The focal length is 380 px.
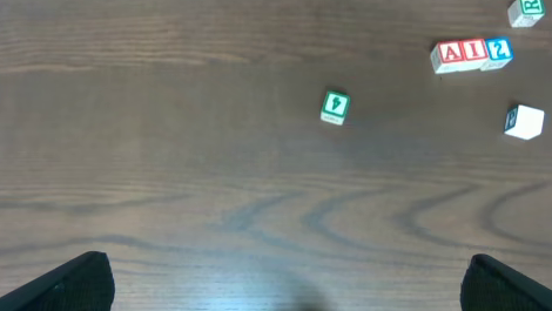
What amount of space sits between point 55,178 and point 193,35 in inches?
10.49

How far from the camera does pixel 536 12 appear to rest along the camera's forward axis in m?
0.476

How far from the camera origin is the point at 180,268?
1.543ft

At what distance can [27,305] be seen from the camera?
6.9 cm

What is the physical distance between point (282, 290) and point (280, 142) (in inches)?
7.07

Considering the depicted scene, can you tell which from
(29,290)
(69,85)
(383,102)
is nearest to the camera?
(29,290)

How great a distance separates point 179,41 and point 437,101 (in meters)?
0.363

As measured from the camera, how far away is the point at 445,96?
0.491 metres

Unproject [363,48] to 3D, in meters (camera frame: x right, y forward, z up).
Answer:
(0.120, 0.514, 0.147)

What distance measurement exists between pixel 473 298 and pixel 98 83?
1.798ft

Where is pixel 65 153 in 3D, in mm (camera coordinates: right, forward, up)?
(-282, 514, 3)

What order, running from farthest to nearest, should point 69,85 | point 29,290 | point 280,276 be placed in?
point 69,85
point 280,276
point 29,290

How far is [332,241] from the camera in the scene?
0.463 meters

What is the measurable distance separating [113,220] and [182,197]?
92 mm

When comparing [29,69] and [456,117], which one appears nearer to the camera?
[456,117]

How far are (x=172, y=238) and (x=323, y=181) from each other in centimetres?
20.1

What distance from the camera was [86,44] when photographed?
548mm

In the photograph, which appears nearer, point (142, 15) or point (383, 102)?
point (383, 102)

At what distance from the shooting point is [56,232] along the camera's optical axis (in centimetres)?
49.1

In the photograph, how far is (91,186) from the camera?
1.644ft

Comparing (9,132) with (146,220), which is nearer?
(146,220)

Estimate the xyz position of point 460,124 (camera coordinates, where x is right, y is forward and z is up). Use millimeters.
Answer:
(237, 482, 39)

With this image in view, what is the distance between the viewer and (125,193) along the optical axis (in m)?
0.496
